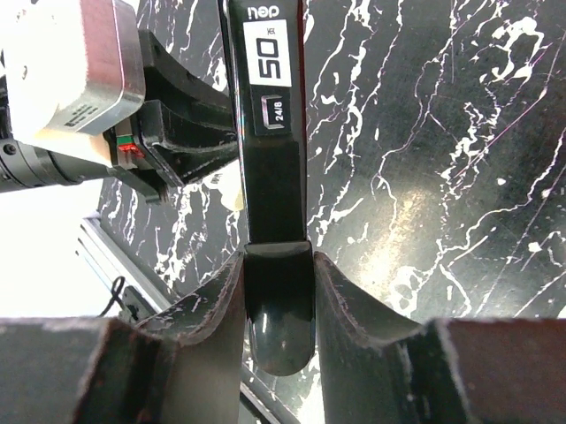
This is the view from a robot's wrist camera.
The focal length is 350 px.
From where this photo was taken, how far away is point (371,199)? 11.8 inches
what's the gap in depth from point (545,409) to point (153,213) 19.0 inches
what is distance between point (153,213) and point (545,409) 20.9 inches
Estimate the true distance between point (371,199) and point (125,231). 17.1 inches
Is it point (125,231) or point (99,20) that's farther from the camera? point (125,231)
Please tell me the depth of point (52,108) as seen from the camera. 4.4 inches
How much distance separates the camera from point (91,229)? 25.3 inches
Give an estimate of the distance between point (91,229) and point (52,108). 23.8 inches
